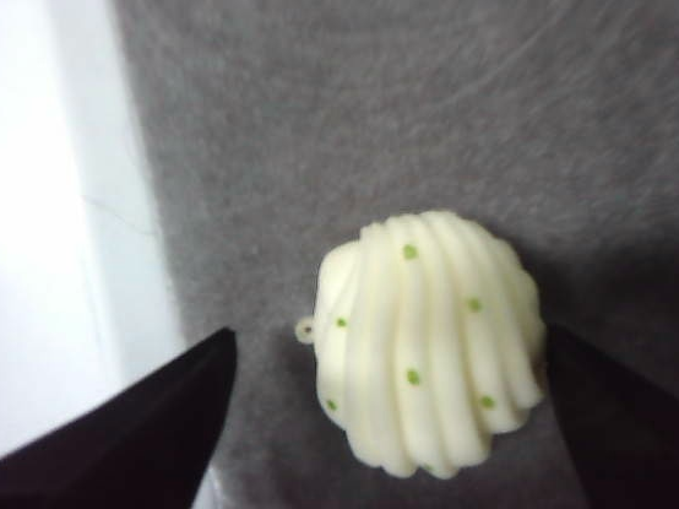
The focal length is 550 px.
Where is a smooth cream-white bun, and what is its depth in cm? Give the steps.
Location: (424, 330)
Edge pixels: (385, 220), (469, 465)
Span in the image = sqrt((469 - 385)^2 + (465 - 220)^2) = 259 px
True span ≈ 5.5 cm
Depth = focal length * true span / span in the image = 550 * 5.5 / 259 = 11.7 cm
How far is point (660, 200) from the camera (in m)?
0.141
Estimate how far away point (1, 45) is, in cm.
14.5
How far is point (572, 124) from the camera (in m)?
0.142
